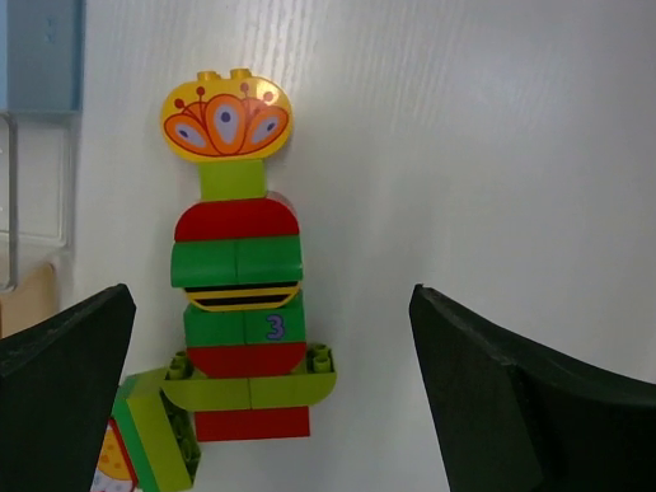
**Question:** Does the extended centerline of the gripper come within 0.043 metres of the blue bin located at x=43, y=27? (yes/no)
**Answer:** no

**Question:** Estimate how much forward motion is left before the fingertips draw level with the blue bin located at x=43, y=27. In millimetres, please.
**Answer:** 130 millimetres

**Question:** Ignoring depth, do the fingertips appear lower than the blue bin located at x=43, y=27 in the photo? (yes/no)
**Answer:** yes

